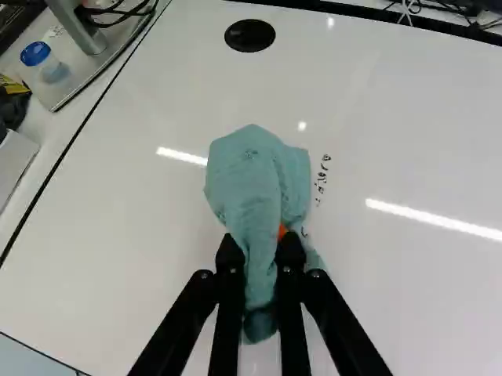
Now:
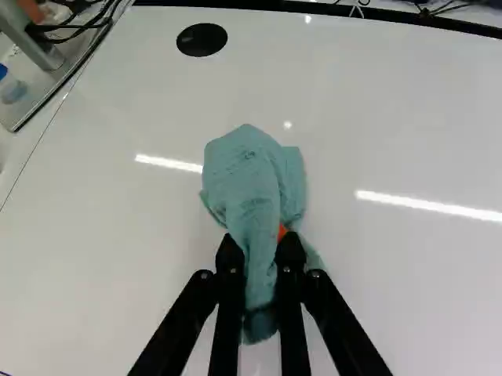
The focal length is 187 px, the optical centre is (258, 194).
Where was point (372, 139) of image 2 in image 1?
[422, 150]
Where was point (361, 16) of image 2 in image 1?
[410, 24]
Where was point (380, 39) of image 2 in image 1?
[430, 49]
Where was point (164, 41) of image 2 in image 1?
[209, 35]
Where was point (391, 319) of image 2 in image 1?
[435, 333]
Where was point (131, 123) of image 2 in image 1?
[177, 113]
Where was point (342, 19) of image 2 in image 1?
[391, 25]
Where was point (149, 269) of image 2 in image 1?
[194, 260]
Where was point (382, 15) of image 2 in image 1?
[430, 25]
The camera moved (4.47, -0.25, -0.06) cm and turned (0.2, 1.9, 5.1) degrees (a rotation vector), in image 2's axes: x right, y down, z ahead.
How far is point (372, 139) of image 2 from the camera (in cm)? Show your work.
Same point in image 1: (422, 150)
Lens distortion: small
With the camera's turn undone = (422, 150) rotated by (-0.2, -1.9, -5.1) degrees = (407, 138)
Disparity in x = 407 - 372 = 35 px
Pixels from centre = 407 - 258 = 149 px
Depth = (focal length * move right - pixels from centre * move ahead) / disparity = (187 * 4.47 - 149 * (-0.06)) / 35 = (835.89 - (-8.94)) / 35 = 844.83 / 35 = 24.1 cm
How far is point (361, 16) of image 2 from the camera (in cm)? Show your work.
Same point in image 1: (410, 24)
Lens distortion: too large to triangulate
Depth by eye ≈ 33.0 cm
